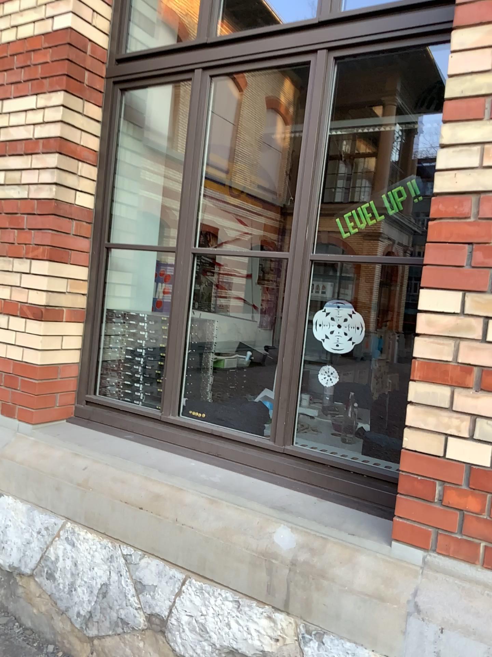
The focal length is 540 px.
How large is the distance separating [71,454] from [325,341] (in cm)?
119

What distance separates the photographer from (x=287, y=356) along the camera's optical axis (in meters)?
2.13

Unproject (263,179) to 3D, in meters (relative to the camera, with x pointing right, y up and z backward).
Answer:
(0.17, 1.28, -4.94)

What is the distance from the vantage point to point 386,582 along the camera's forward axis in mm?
1606

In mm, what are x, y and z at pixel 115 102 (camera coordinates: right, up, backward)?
(-630, 1061, -2643)

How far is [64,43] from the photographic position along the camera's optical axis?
8.38 ft

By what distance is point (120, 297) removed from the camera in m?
3.07

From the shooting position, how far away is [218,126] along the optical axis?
4414 millimetres

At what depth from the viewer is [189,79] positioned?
2422 millimetres

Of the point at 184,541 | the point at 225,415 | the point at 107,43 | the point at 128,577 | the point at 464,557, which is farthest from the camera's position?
the point at 107,43

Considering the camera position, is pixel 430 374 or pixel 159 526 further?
pixel 159 526

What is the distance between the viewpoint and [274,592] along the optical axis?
1770mm

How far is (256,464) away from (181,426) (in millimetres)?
421

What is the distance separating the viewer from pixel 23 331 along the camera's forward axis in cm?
261

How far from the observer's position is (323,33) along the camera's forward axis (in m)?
2.06

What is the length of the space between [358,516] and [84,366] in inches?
61.2

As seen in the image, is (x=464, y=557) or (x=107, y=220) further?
(x=107, y=220)

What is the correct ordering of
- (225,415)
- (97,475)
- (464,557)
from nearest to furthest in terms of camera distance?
(464,557)
(97,475)
(225,415)

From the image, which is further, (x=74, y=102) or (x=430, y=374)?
(x=74, y=102)

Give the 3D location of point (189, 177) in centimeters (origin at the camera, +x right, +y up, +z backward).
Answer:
(-24, 63, -238)

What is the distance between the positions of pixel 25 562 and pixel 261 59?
7.83 feet

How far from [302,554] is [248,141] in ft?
12.8

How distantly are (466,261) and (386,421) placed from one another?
1.81 meters
